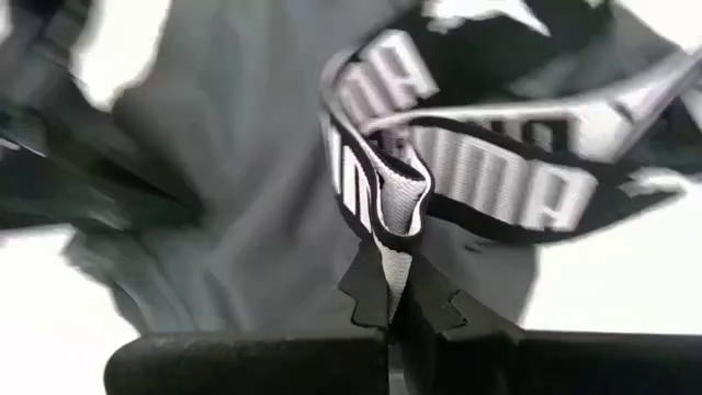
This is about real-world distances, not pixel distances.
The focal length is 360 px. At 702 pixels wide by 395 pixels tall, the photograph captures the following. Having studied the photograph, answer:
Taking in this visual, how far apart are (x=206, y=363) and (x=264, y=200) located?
5.60 inches

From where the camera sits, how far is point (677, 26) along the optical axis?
14.1 cm

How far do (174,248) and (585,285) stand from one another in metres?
0.188

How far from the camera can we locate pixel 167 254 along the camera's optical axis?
0.185 m

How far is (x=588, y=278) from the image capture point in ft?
0.433

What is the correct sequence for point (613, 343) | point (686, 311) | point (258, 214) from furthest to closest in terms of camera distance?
point (258, 214) > point (686, 311) > point (613, 343)

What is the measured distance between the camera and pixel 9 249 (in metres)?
0.215

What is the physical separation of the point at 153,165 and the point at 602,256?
0.635 ft

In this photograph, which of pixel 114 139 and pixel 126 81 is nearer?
pixel 114 139

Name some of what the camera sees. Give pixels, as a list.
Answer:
- black-and-white lettered waistband (483,177)

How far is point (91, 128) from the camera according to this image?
144 mm

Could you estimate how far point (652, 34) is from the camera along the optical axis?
0.142 meters

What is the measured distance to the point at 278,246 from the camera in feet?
0.547

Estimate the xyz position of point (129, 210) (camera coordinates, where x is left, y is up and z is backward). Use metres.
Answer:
(0.101, -0.005, -0.160)

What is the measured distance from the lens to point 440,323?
0.062 metres

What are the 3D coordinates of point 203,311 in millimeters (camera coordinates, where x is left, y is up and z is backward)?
(72, -55, -172)

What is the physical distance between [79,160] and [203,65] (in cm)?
9.3

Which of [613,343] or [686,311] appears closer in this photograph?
[613,343]
